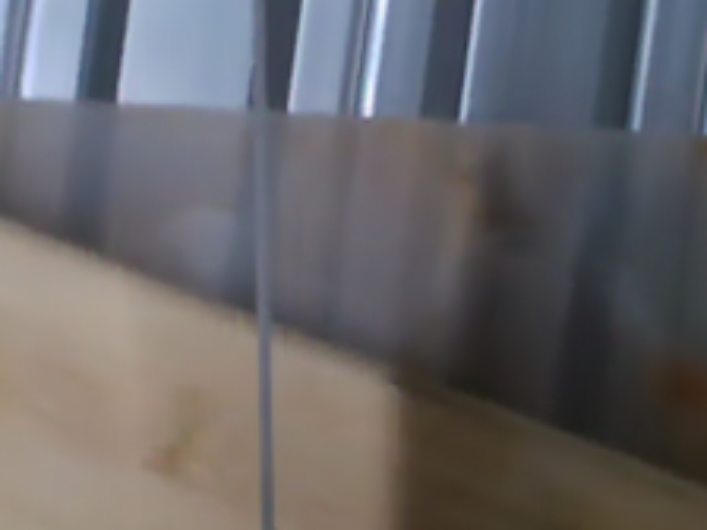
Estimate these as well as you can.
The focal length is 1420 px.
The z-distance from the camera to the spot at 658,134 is 32.8 centimeters.
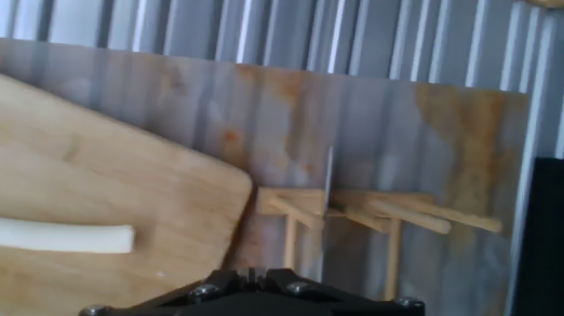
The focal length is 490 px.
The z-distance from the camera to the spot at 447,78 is 45.0 centimeters.
